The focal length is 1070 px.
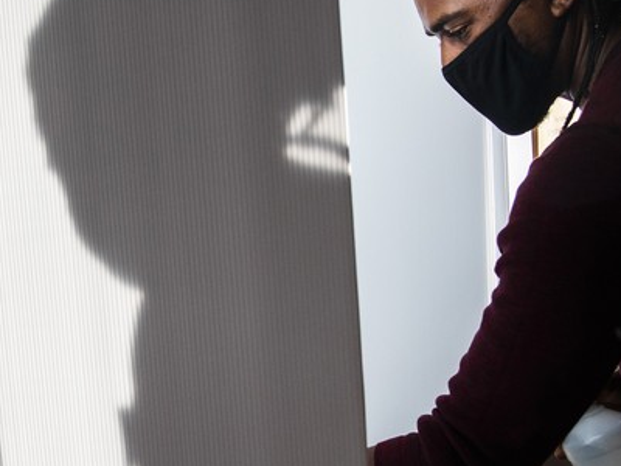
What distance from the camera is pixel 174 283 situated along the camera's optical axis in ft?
2.67

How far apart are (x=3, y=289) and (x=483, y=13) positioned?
1.57ft

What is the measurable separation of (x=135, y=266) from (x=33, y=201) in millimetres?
106

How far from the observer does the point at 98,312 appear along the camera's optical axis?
838 mm

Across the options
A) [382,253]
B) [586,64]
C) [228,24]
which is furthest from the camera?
[382,253]

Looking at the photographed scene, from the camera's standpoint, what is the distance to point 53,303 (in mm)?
852

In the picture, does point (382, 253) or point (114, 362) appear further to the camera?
point (382, 253)

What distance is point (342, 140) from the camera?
76 centimetres

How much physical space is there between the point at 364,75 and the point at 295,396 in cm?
68

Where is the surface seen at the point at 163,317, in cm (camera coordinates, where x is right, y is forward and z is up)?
(-11, 82, -6)

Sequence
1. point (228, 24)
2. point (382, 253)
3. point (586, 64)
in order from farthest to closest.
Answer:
point (382, 253), point (586, 64), point (228, 24)

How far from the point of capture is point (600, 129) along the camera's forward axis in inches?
31.7

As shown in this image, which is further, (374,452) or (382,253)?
(382,253)

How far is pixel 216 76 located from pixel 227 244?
0.12 metres

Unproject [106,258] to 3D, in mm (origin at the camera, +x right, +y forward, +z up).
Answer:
(-160, 832, -20)

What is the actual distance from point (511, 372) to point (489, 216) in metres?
0.57

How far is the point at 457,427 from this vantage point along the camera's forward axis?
0.83 metres

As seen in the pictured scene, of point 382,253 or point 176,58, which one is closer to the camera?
point 176,58

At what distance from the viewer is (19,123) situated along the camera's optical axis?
0.85 metres

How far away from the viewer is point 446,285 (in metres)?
1.39

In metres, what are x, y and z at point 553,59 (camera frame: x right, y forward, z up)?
(0.21, 0.99, 0.15)

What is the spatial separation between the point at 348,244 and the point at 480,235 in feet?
2.02

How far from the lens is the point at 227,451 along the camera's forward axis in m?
0.81
